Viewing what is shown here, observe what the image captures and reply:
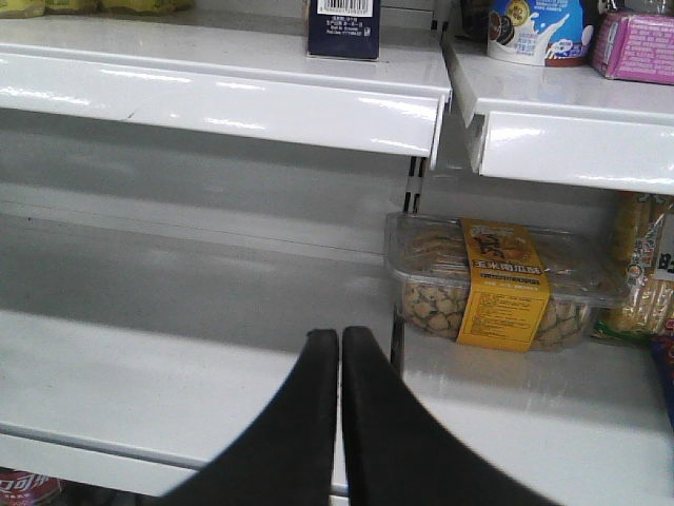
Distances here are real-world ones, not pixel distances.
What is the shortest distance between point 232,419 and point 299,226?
0.296 metres

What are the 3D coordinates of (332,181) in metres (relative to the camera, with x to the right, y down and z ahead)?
(-0.009, -0.069, 0.650)

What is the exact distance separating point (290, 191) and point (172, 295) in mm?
192

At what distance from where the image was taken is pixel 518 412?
1.552 ft

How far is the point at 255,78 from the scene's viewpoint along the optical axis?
0.865 feet

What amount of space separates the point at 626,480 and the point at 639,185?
0.304m

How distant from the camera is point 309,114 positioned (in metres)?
0.259

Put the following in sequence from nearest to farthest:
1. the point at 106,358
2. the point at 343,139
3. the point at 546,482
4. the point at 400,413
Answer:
1. the point at 400,413
2. the point at 343,139
3. the point at 546,482
4. the point at 106,358

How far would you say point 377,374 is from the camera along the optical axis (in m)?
0.093

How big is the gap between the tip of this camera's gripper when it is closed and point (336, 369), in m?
0.025

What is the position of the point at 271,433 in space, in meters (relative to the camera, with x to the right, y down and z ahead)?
(-0.010, 0.028, 0.075)

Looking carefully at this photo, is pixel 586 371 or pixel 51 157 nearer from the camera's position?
pixel 586 371

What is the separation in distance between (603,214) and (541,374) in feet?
0.703

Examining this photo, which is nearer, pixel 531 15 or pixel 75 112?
pixel 75 112

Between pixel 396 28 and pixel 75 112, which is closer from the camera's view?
pixel 75 112

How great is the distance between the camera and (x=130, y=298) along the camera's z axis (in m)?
0.593

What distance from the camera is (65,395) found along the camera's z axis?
1.495ft

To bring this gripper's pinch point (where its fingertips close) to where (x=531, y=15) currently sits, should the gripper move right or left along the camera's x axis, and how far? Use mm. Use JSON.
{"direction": "right", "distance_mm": 123}

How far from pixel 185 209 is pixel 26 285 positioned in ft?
0.670

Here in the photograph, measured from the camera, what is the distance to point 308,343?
0.108 m

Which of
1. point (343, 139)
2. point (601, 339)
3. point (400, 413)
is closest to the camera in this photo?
point (400, 413)

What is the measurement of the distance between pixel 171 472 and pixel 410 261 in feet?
0.943

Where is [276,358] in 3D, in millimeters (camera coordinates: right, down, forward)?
(-62, 121, 517)

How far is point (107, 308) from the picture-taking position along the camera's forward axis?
574 mm

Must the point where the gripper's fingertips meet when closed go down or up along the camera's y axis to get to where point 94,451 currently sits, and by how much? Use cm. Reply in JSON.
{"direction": "down", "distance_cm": 13.9}

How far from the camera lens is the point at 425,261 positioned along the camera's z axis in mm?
535

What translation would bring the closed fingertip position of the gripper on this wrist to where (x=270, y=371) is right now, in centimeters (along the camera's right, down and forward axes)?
(-6.7, 10.0, 38.1)
